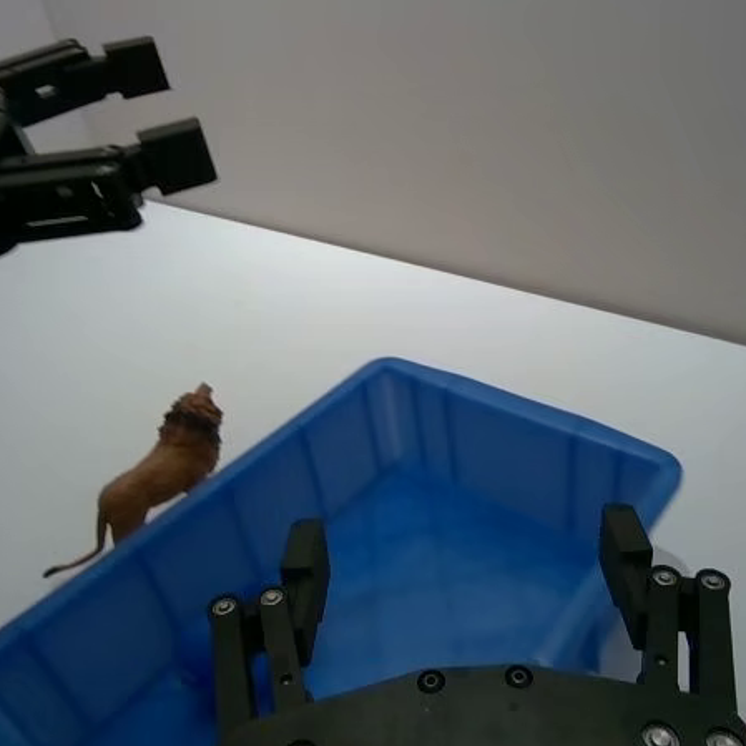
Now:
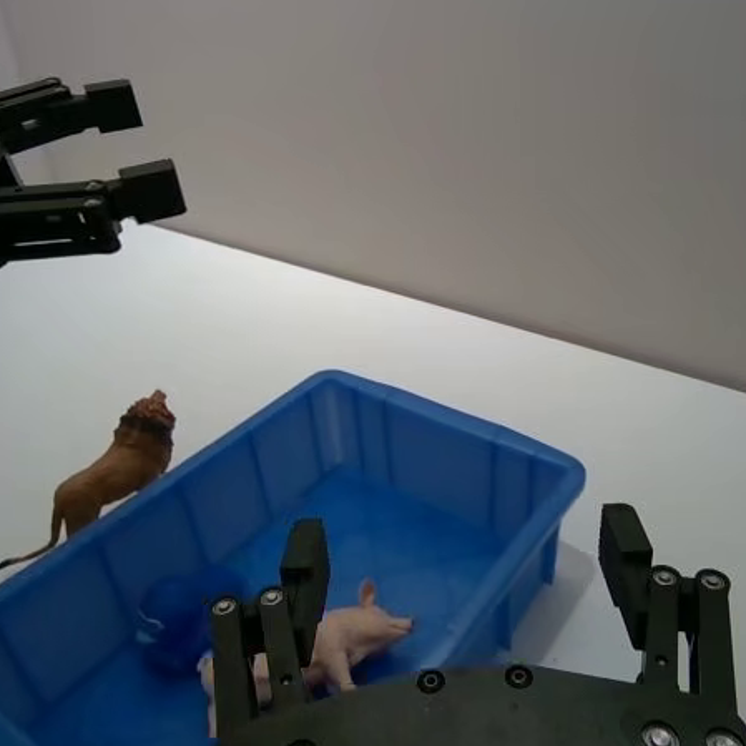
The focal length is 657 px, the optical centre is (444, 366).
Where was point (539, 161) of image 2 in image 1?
[606, 125]
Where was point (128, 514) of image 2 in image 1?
[173, 519]
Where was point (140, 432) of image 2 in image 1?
[185, 430]
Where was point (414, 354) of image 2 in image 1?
[473, 340]
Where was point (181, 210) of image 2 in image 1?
[211, 177]
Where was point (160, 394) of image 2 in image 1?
[205, 388]
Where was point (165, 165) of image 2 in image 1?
[189, 124]
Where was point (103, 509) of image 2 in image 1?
[150, 513]
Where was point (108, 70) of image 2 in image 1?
hidden
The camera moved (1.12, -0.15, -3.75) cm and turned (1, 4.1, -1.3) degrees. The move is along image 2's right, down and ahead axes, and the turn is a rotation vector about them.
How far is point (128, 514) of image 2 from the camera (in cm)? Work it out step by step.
Match in image 1: (173, 519)
Lens distortion: small
With the camera's turn undone = (173, 519) rotated by (-1, -4.1, 1.3) degrees = (111, 529)
Shift in x = 111 - 128 = -17 px
Pixels from centre = 111 - 444 = -333 px
Depth = (focal length * move right - pixels from centre * move ahead) / shift = (657 * 1.12 - (-333) * (-3.75)) / (-17) = (735.84 - 1248.75) / (-17) = -512.91 / (-17) = 30.2 cm
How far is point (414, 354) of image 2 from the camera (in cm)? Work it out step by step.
Match in image 1: (473, 340)
Lens distortion: small
With the camera's turn undone = (473, 340) rotated by (-1, -4.1, 1.3) degrees = (426, 352)
Shift in x = 426 - 414 = 12 px
Pixels from centre = 426 - 444 = -18 px
Depth = (focal length * move right - pixels from centre * move ahead) / shift = (657 * 1.12 - (-18) * (-3.75)) / 12 = (735.84 - 67.5) / 12 = 668.34 / 12 = 55.7 cm
